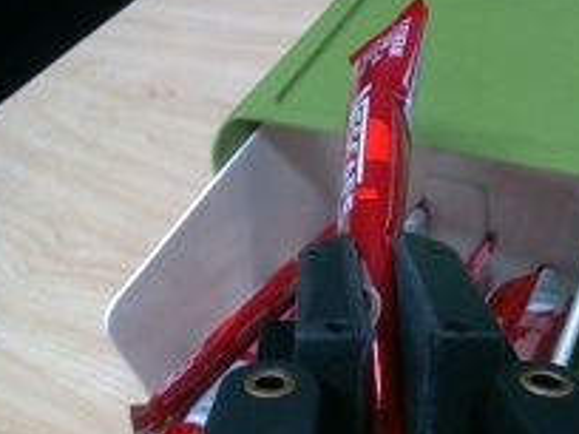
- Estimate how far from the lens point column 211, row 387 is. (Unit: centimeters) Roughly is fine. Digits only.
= 22
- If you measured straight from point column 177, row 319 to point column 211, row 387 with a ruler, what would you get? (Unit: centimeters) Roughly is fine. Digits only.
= 3
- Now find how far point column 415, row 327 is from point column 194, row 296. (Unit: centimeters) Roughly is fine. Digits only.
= 16
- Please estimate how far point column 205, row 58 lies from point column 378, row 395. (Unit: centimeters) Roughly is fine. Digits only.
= 48
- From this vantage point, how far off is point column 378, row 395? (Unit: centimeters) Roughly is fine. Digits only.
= 9
